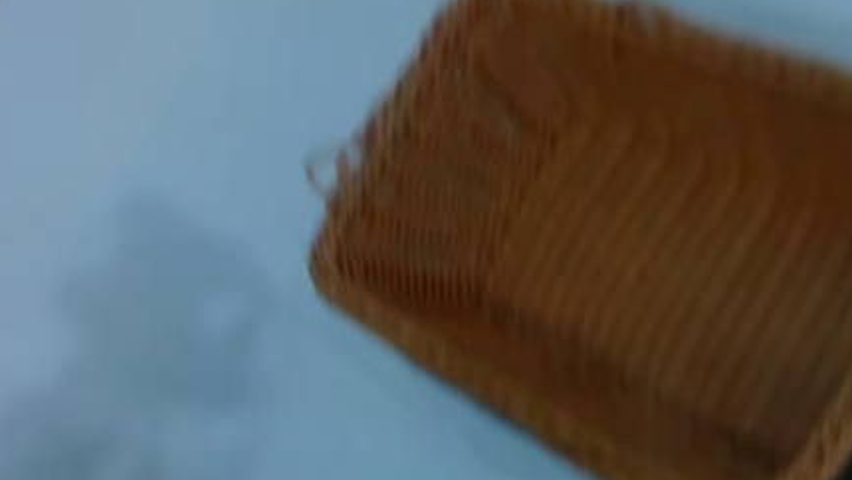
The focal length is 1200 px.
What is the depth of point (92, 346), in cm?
76.6
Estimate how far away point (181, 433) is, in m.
0.73
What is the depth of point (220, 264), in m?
0.76
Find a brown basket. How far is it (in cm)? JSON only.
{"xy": [678, 242], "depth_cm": 65.7}
